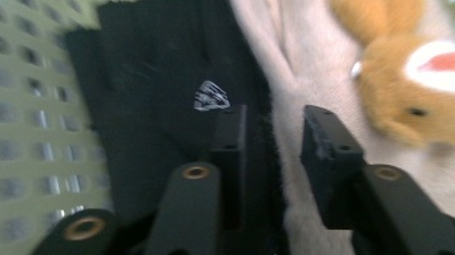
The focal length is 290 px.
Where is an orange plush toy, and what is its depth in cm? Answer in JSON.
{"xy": [415, 72], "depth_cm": 12.6}
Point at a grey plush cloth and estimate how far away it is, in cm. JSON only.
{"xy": [306, 51], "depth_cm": 13.5}
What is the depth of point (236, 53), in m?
0.139
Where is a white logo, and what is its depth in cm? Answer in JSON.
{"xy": [210, 100], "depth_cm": 13.4}
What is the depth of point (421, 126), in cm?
12.7
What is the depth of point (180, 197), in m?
0.068
